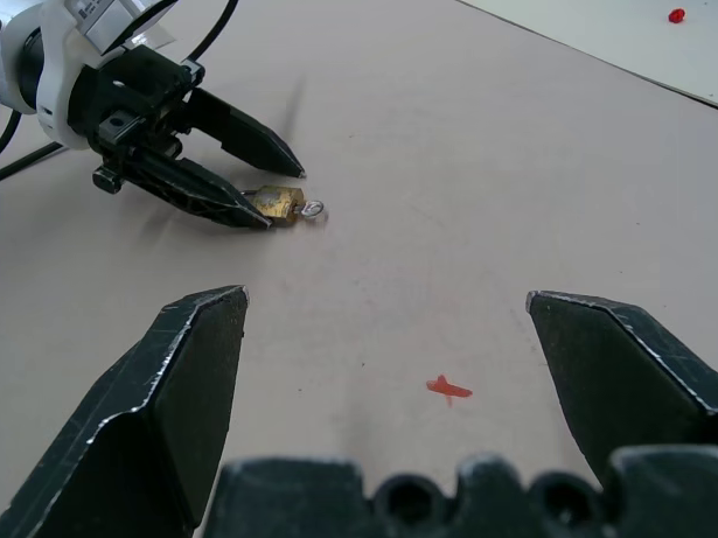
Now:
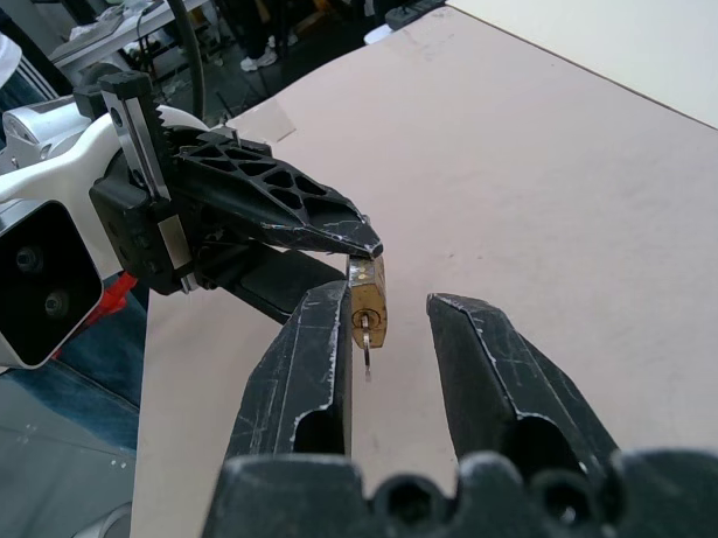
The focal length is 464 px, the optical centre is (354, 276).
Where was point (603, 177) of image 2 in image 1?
[478, 77]
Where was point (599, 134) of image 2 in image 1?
[473, 48]
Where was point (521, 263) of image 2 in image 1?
[412, 138]
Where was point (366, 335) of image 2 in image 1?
moved
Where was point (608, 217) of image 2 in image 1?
[485, 104]
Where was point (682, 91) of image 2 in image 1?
[536, 21]
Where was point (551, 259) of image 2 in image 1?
[439, 134]
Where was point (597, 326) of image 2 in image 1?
[481, 178]
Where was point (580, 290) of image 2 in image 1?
[465, 154]
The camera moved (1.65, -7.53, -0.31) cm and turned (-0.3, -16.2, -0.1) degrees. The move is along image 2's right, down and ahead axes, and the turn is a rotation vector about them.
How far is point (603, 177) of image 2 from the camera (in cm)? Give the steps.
Same point in image 1: (478, 77)
Lens distortion: small
With the camera's turn undone = (478, 77) rotated by (0.3, 16.2, 0.1) degrees = (636, 48)
Shift in y = 48 - 177 = -129 px
Pixels from centre = 48 - 276 = -228 px
Depth = (focal length * move down - pixels from centre * move ahead) / shift = (464 * (-7.53) - (-228) * (-0.31)) / (-129) = (-3493.92 - 70.68) / (-129) = -3564.6 / (-129) = 27.6 cm
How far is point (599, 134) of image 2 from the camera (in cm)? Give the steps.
Same point in image 1: (473, 48)
Lens distortion: small
With the camera's turn undone = (473, 48) rotated by (0.3, 16.2, 0.1) degrees = (629, 16)
Shift in y = 16 - 134 = -118 px
Pixels from centre = 16 - 276 = -260 px
Depth = (focal length * move down - pixels from centre * move ahead) / shift = (464 * (-7.53) - (-260) * (-0.31)) / (-118) = (-3493.92 - 80.6) / (-118) = -3574.52 / (-118) = 30.3 cm
